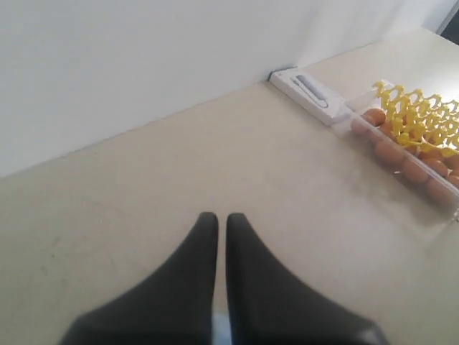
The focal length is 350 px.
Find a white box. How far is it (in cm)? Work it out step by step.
Pixel: (323, 102)
Edges: (280, 70), (343, 118)
Size in pixels = sqrt((343 - 280)^2 + (118 - 70)^2) = 79 px
Physical size: about 18.6 cm
Distance from the camera = focal length * physical size / size in pixels = 350 * 18.6 / 79 = 82.4 cm
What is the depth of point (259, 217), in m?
0.524
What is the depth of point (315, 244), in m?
0.518
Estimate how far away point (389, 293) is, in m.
0.490
